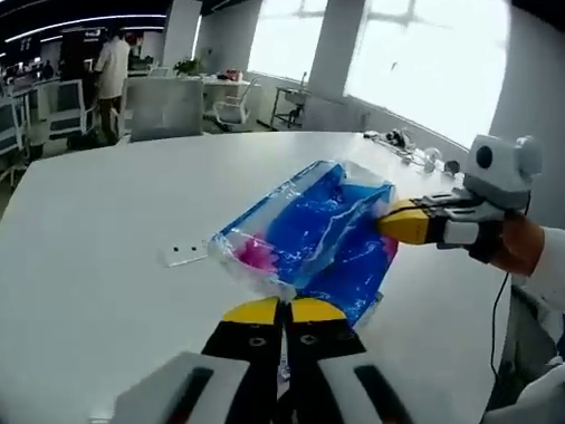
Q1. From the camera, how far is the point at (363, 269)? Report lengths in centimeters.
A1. 15.6 centimeters

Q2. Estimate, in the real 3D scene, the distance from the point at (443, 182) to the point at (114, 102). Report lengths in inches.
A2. 107.6 inches

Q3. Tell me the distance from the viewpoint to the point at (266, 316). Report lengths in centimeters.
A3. 9.8 centimeters

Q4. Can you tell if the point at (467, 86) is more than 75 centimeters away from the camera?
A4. yes

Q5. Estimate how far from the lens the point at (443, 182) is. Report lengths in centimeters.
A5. 106.3 centimeters

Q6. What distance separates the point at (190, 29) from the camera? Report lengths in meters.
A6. 3.880 meters

